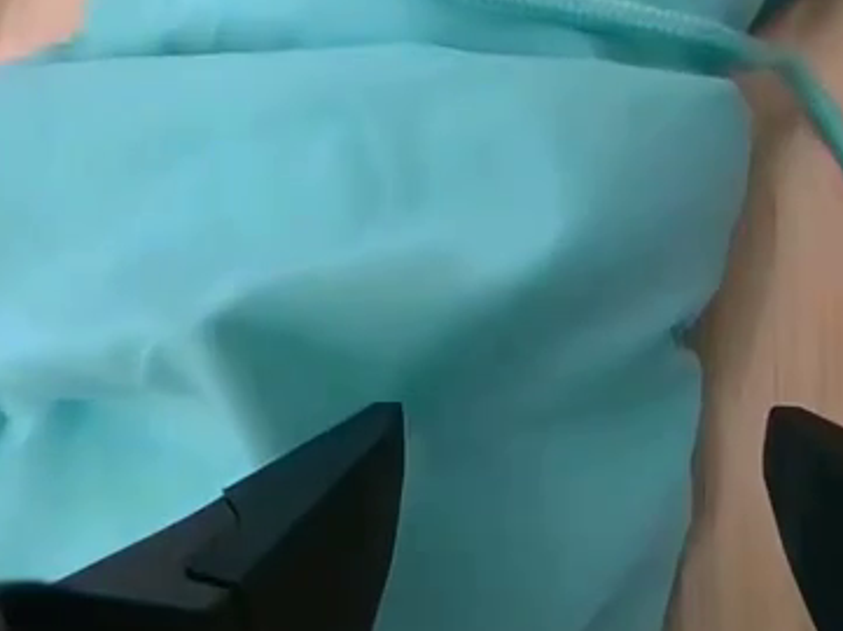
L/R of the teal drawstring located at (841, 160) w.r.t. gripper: right
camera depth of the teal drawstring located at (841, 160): 181 millimetres
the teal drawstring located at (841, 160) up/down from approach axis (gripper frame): 26 millimetres up
